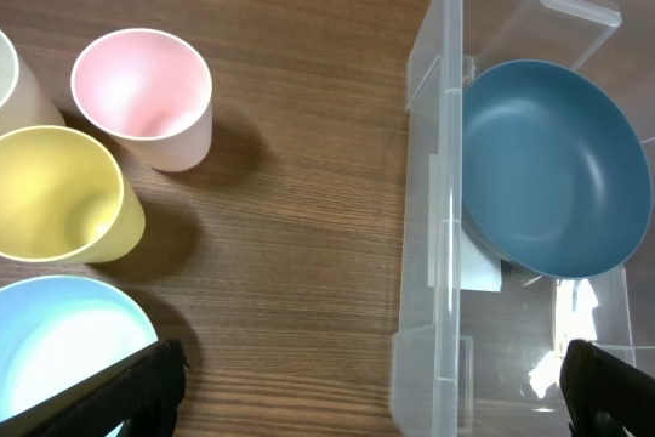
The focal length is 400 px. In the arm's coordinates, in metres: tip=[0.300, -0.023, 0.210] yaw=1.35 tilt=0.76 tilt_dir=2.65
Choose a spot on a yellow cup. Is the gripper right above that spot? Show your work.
Yellow cup: pixel (66, 217)
Where the gripper would land: (302, 336)
Gap right in the image ≈ -0.172 m
Gap up in the image ≈ 0.079 m
Image right, in the arm's axes = (cos(yaw), sin(yaw)) = (cos(1.35), sin(1.35)) = (0.219, 0.976)
Image up, in the arm's axes = (-sin(yaw), cos(yaw)) = (-0.976, 0.219)
Move = gap right × image right + gap up × image up = -0.172 × (0.219, 0.976) + 0.079 × (-0.976, 0.219) = (-0.115, -0.151) m
Target = tip + move = (0.300, -0.023) + (-0.115, -0.151) = (0.185, -0.174) m
Length of the move = √((-0.115)² + (-0.151)²) = 0.190 m
Lined up (within 0.02 m)? 0.190 ≥ 0.02, so no
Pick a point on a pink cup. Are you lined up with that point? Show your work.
Pink cup: pixel (141, 83)
Where the gripper would land: (302, 336)
Gap right in the image ≈ -0.127 m
Gap up in the image ≈ 0.171 m
Image right, in the arm's axes = (cos(yaw), sin(yaw)) = (cos(1.35), sin(1.35)) = (0.219, 0.976)
Image up, in the arm's axes = (-sin(yaw), cos(yaw)) = (-0.976, 0.219)
Move = gap right × image right + gap up × image up = -0.127 × (0.219, 0.976) + 0.171 × (-0.976, 0.219) = (-0.195, -0.087) m
Target = tip + move = (0.300, -0.023) + (-0.195, -0.087) = (0.105, -0.110) m
Length of the move = √((-0.195)² + (-0.087)²) = 0.214 m
Lined up (within 0.02 m)? 0.214 ≥ 0.02, so no
